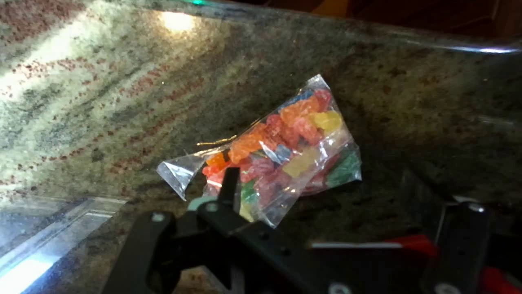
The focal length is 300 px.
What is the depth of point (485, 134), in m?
0.236
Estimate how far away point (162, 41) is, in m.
0.221
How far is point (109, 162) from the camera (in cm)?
24.0
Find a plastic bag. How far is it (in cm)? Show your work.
Pixel: (294, 154)
Opposite edges: (244, 131), (288, 210)
Size in pixels = √((288 − 244)² + (210 − 131)²) = 90 px
Actual size ≈ 6.5 cm
Depth = focal length × actual size / size in pixels = 300 × 6.5 / 90 = 21.7 cm
